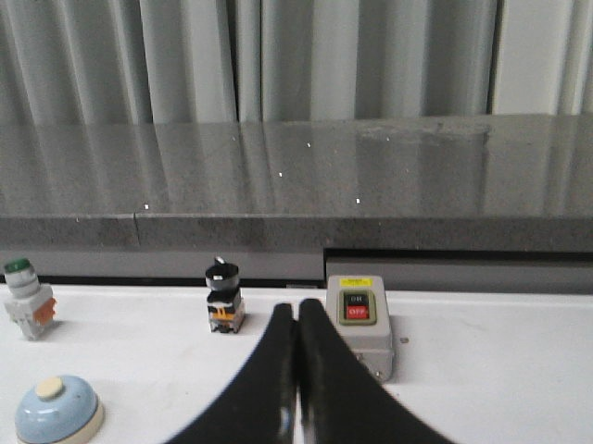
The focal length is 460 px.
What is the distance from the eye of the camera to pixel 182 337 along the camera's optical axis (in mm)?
478

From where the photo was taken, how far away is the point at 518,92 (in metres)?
1.03

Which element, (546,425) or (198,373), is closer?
(546,425)

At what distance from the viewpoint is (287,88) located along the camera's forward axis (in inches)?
43.86

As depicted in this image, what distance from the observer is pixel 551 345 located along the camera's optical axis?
0.44 m

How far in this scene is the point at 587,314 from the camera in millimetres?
481

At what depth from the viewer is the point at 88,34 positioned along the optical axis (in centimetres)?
112.2

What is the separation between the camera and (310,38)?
1088mm

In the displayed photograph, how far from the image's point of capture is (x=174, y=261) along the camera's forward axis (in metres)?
0.57

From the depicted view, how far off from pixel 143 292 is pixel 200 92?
0.68m

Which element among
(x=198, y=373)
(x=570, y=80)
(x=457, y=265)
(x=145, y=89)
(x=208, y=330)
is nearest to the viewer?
(x=198, y=373)

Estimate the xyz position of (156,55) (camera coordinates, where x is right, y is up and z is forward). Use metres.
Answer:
(-0.328, 0.374, 1.097)

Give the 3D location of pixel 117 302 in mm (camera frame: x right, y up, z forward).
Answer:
(-210, -109, 546)

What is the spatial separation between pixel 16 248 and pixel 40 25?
2.614ft

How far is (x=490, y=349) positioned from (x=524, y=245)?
0.407 ft

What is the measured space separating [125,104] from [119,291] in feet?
2.46

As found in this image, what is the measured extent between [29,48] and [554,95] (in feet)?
4.08

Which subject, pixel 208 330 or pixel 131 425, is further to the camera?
pixel 208 330

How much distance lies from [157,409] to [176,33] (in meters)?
0.94

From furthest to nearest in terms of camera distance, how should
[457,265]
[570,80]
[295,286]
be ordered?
[570,80] → [295,286] → [457,265]

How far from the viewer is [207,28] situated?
104.9cm

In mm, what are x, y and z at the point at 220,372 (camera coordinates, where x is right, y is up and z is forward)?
(-67, -150, 425)

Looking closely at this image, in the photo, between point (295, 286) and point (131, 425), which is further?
point (295, 286)
